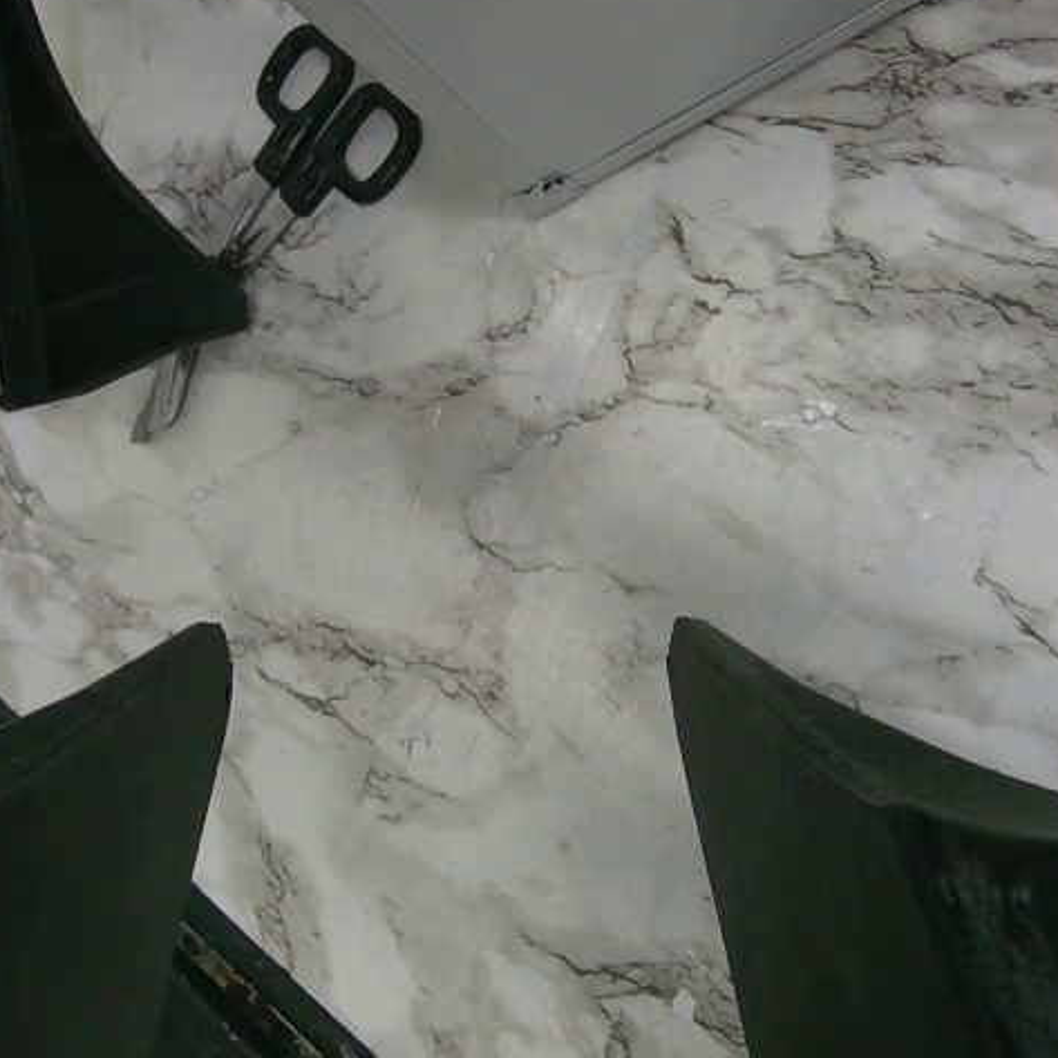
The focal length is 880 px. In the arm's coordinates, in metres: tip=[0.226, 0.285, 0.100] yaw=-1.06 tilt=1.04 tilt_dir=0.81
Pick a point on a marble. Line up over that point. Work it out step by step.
Marble: pixel (830, 388)
Going straight down, the gripper lands at: (613, 630)
Gap right in the image ≈ 0.055 m
Gap up in the image ≈ 0.056 m
Image right, in the arm's axes = (cos(yaw), sin(yaw)) = (cos(-1.06), sin(-1.06)) = (0.489, -0.872)
Image up, in the arm's axes = (-sin(yaw), cos(yaw)) = (0.872, 0.489)
Move = gap right × image right + gap up × image up = 0.055 × (0.489, -0.872) + 0.056 × (0.872, 0.489) = (0.076, -0.021) m
Goal = tip + move = (0.226, 0.285) + (0.076, -0.021) = (0.302, 0.264) m
Length of the move = √(0.076² + (-0.021)²) = 0.079 m
Already lined up (within 0.02 m)? 0.079 ≥ 0.02, so no
